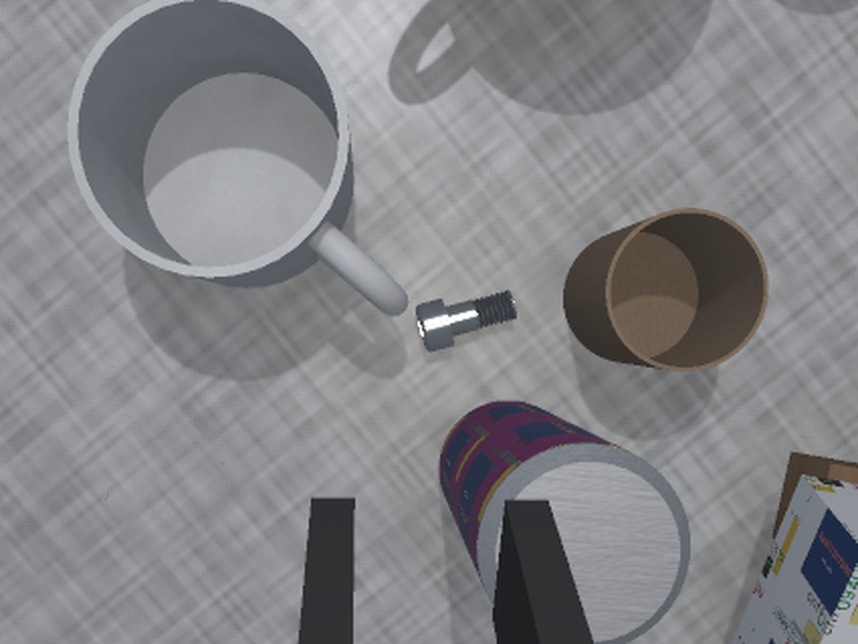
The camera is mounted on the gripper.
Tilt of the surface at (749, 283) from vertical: 0 deg
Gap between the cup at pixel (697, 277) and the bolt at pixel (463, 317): 2 cm
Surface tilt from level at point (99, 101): 90 deg
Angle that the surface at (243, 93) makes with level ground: 0 deg
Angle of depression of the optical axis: 86 deg
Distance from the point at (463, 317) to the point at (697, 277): 9 cm
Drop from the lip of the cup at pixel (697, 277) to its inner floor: 6 cm
